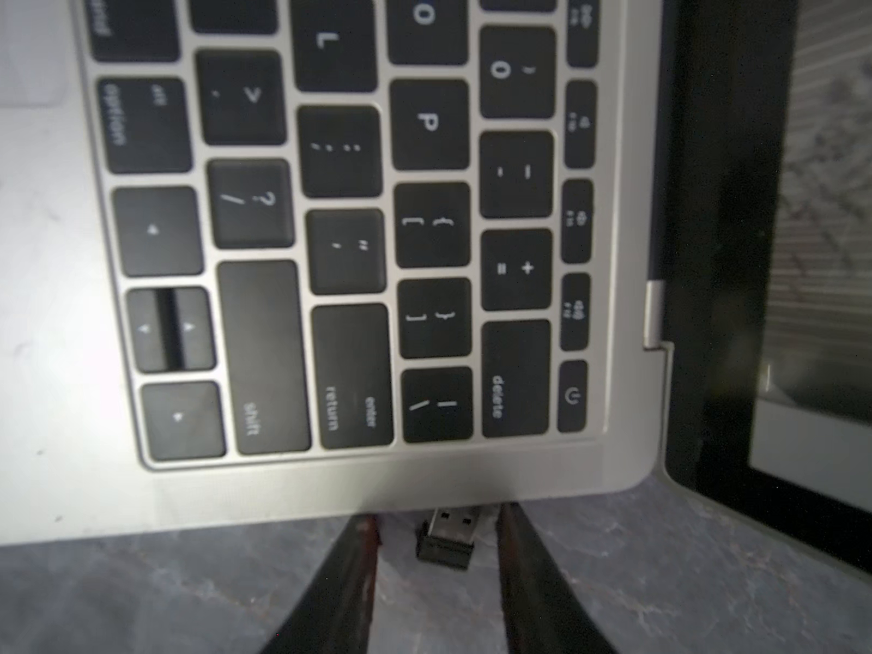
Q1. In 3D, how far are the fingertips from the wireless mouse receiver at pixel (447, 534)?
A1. 0.5 cm

